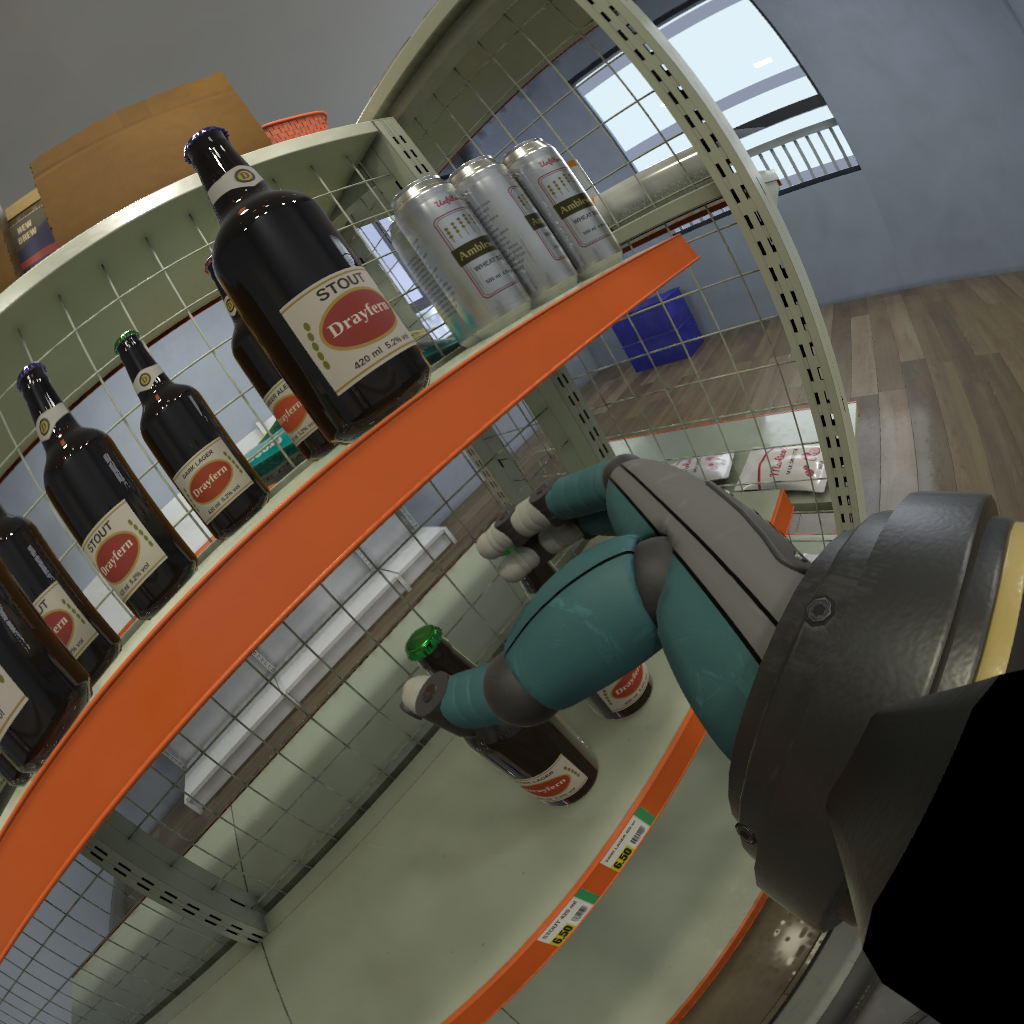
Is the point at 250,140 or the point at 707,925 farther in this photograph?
the point at 707,925

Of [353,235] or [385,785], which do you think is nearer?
[385,785]

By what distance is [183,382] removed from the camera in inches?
82.69

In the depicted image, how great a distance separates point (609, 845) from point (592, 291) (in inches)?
16.86

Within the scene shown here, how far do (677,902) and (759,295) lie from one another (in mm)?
3704

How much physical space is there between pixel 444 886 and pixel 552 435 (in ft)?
2.05

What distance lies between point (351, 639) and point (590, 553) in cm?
252.0

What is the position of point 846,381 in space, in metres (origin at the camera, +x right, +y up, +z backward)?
(1.627, 0.635, -1.625)

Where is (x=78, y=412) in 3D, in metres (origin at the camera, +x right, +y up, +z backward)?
(-2.617, 0.601, -1.658)

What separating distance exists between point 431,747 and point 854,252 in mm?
3652

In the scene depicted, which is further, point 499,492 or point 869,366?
point 869,366

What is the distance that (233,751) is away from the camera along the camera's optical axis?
5.924 ft

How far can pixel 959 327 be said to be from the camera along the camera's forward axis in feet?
4.19

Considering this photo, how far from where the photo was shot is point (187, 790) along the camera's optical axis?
164.2cm

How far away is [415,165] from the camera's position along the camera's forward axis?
0.47m

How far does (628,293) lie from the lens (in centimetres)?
29.6

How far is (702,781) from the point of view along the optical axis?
2.248ft

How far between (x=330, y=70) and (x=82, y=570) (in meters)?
3.15

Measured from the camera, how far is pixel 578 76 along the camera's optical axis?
2227 millimetres

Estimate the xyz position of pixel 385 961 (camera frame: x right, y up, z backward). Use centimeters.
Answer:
(-12.1, -42.9, -24.5)

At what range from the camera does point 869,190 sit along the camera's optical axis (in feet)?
5.38

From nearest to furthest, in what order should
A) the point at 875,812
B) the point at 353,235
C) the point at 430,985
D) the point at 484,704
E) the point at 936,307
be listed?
the point at 875,812, the point at 484,704, the point at 430,985, the point at 353,235, the point at 936,307

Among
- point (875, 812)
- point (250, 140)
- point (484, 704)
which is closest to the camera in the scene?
point (875, 812)
